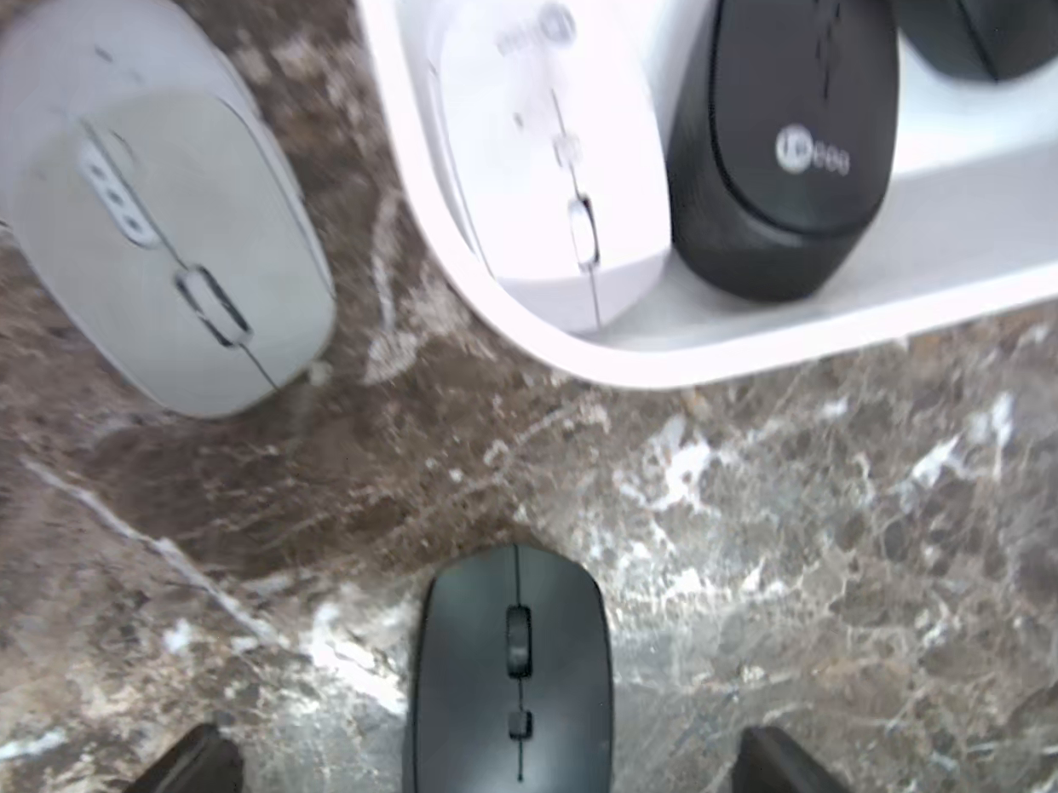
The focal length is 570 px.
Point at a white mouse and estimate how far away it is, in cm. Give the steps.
Location: (142, 179)
Edges: (31, 265), (271, 135)
Size in the image = √((271 - 31)² + (265 - 135)²) = 273 px
Real size ≈ 6.1 cm
Distance = focal length × real size / size in the image = 570 × 6.1 / 273 = 12.7 cm
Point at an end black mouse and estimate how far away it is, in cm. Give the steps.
Location: (790, 97)
Edges: (681, 96), (894, 143)
Size in the image = √((894 - 681)² + (143 - 96)²) = 218 px
Real size ≈ 6.0 cm
Distance = focal length × real size / size in the image = 570 × 6.0 / 218 = 15.7 cm
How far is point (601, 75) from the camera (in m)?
0.144
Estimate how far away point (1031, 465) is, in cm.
20.0
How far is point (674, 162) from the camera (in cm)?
16.2
